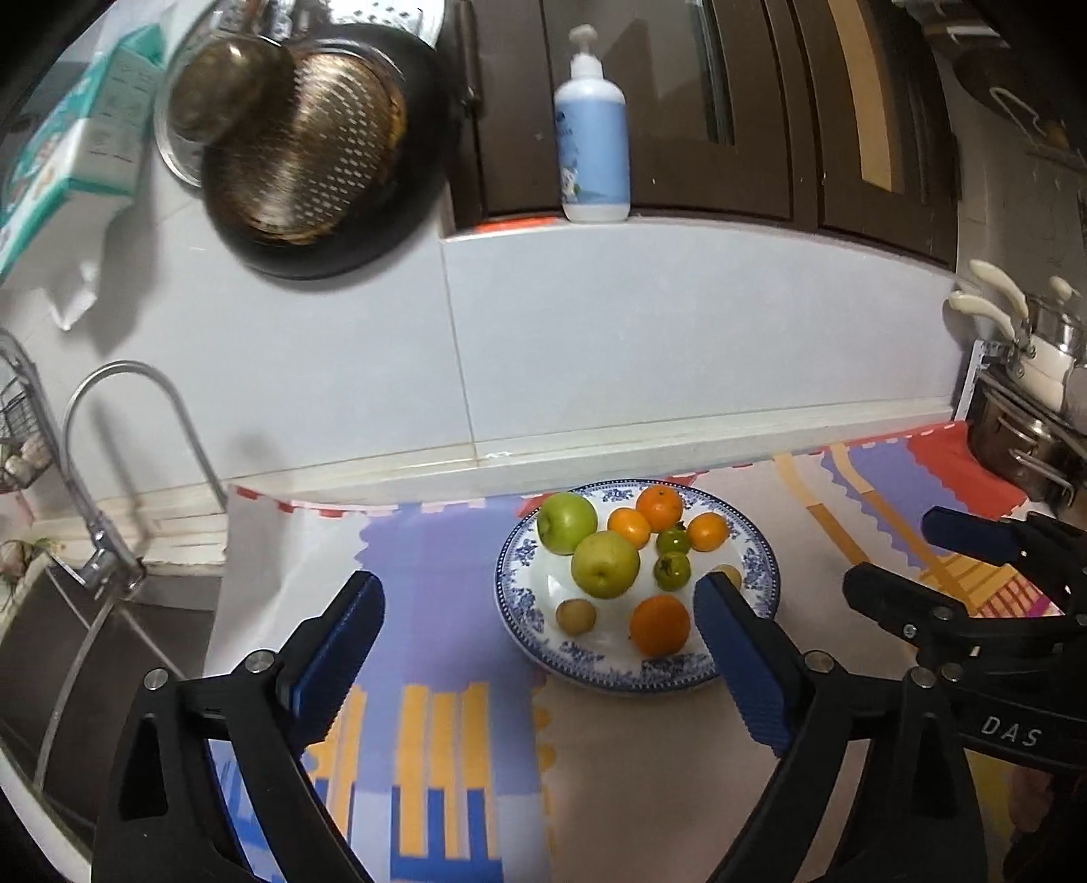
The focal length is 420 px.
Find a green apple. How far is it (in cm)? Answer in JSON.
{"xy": [605, 562], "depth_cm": 27.3}
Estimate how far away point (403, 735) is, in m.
0.21
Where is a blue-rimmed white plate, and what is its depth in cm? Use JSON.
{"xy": [534, 581], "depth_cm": 30.7}
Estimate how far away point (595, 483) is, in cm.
39.8
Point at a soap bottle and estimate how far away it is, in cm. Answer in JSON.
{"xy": [590, 105], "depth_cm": 23.7}
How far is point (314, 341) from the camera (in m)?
0.32
